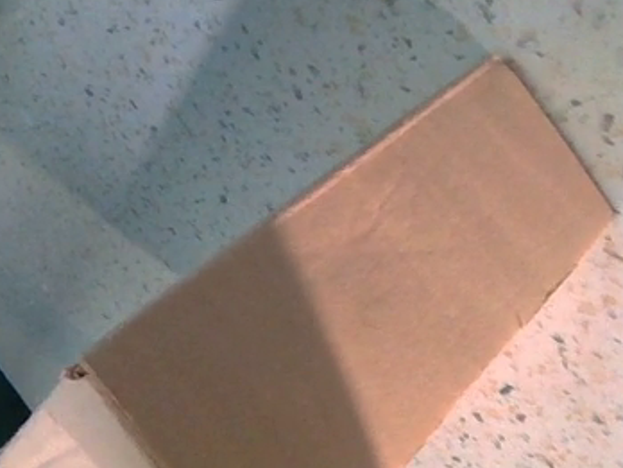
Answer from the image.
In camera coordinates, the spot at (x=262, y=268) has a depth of 3.9 inches.
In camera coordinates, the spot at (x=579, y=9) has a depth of 5.0 inches.
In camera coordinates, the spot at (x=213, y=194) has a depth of 9.6 inches.
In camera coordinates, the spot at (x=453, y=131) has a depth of 5.0 inches.
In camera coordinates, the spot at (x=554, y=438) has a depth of 7.2 inches.
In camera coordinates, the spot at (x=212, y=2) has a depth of 7.7 inches.
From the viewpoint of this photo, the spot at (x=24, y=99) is 12.4 inches away.
